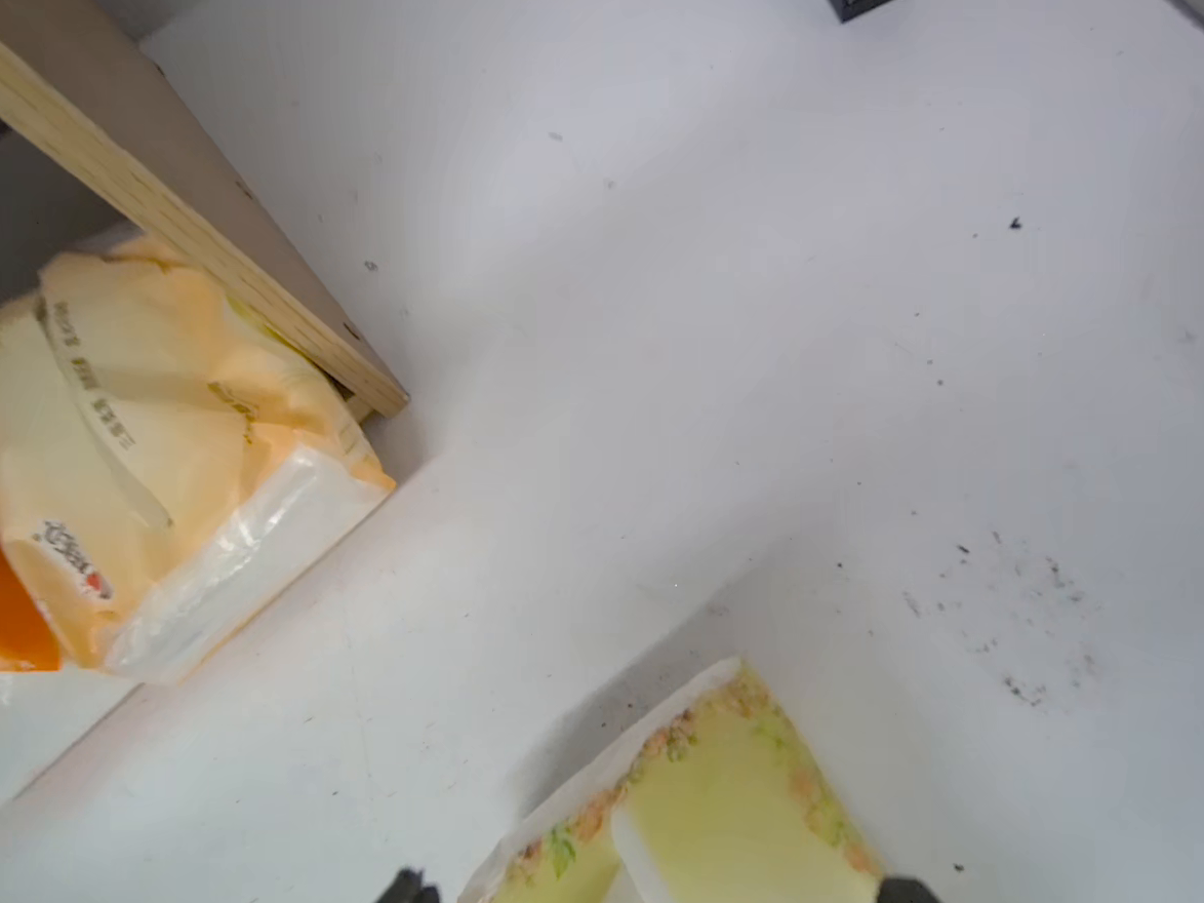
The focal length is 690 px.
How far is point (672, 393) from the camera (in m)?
0.24
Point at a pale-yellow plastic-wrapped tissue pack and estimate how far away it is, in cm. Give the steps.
Pixel: (167, 456)
Edge pixels: (25, 297), (265, 602)
Apparent size = √((265 − 25)² + (602 − 297)²) = 388 px
True size ≈ 11.5 cm
Depth = focal length × true size / apparent size = 690 × 11.5 / 388 = 20.5 cm
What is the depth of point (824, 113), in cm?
26.1
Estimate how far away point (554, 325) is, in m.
0.26
